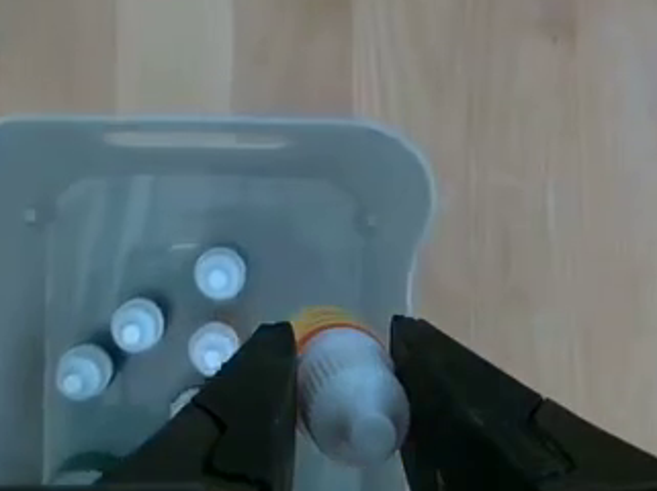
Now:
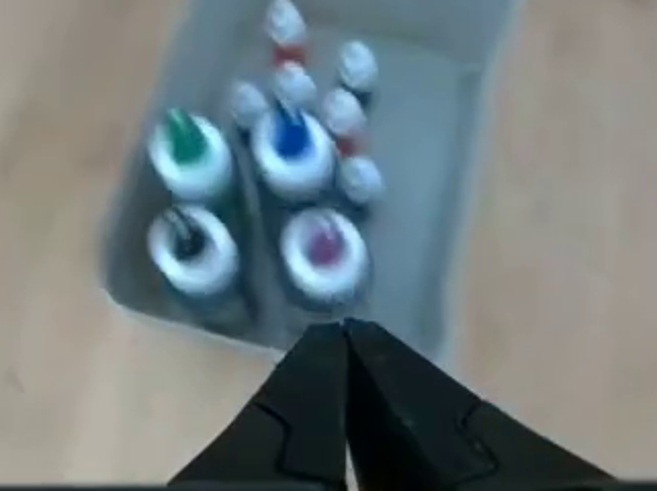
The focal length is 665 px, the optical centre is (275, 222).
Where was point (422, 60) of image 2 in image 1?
[303, 192]
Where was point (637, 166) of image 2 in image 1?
[588, 275]
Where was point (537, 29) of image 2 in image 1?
[442, 106]
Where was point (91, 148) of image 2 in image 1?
out of view
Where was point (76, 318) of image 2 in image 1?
out of view
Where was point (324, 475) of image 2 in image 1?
on the gripper
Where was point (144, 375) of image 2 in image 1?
out of view
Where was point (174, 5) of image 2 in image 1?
out of view
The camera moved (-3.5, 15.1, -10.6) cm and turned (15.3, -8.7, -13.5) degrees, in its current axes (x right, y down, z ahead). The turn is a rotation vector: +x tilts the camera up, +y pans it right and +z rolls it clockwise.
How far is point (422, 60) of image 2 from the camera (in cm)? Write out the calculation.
Match in image 1: (303, 192)
Lens distortion: small
Corrected for the turn = (303, 192) rotated by (-15.3, 8.7, 13.5) degrees = (392, 392)
Parallax in y = 392 - 60 = 332 px
Pixels from centre = 392 - 222 = 170 px
Depth = (focal length * move down - pixels from centre * move ahead) / parallax = (665 * 15.1 - 170 * (-10.6)) / 332 = (10041.5 - (-1802)) / 332 = 11843.5 / 332 = 35.7 cm
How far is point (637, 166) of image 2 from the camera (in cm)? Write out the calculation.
Match in image 1: (588, 275)
Lens distortion: small
Corrected for the turn = (588, 275) rotated by (-15.3, 8.7, 13.5) degrees = (705, 575)
Parallax in y = 575 - 166 = 409 px
Pixels from centre = 575 - 222 = 353 px
Depth = (focal length * move down - pixels from centre * move ahead) / parallax = (665 * 15.1 - 353 * (-10.6)) / 409 = (10041.5 - (-3741.8)) / 409 = 13783.3 / 409 = 33.7 cm
